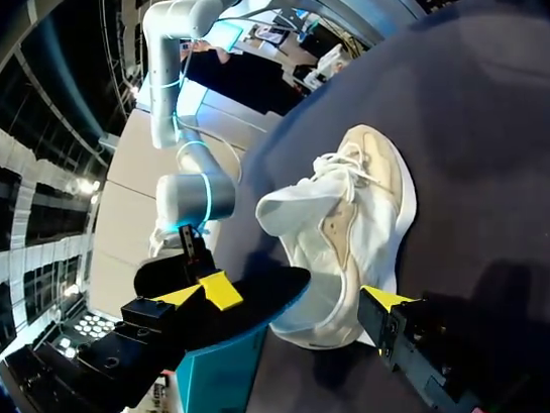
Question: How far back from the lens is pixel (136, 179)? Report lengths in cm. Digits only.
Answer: 186.8

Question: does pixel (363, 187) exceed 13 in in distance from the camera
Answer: no

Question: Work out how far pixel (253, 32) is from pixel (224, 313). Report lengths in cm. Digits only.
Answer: 343.2

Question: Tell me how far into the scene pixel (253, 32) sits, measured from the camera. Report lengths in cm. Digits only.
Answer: 234.7

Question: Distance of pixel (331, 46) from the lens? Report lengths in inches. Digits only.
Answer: 77.7

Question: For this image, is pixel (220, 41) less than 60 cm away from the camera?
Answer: no

